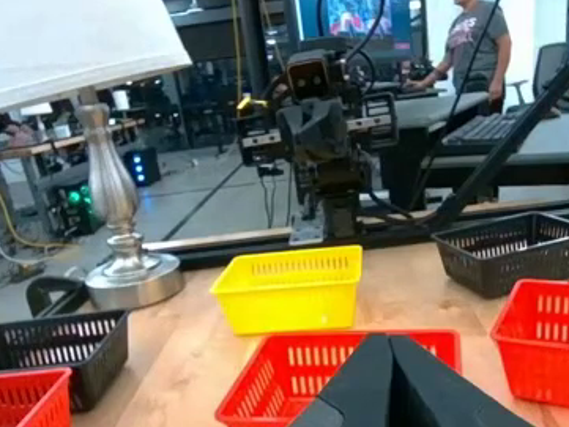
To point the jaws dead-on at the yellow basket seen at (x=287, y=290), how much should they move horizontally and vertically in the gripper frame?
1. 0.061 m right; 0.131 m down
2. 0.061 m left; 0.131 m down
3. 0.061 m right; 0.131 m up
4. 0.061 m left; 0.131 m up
2
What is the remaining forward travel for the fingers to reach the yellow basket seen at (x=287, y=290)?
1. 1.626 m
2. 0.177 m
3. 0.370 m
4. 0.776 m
3
